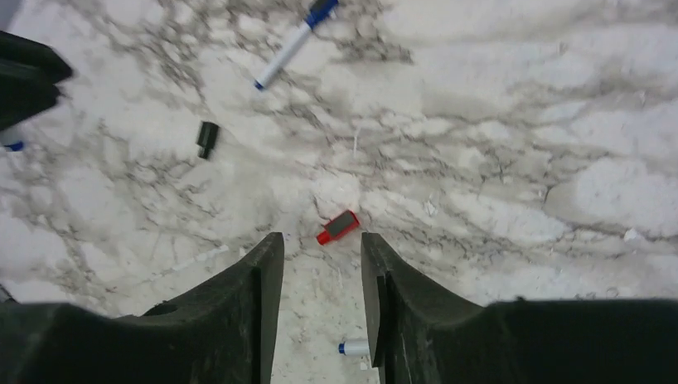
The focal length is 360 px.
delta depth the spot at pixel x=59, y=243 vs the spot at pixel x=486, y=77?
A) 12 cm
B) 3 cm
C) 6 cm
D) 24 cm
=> A)
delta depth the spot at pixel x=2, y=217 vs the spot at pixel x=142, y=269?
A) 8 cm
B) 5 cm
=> A)
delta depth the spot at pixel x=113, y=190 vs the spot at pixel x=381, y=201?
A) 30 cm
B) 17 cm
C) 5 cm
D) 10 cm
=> D)
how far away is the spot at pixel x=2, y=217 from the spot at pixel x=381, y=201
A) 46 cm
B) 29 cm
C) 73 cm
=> A)
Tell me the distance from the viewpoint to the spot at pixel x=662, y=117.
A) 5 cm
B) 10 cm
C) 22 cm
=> C)
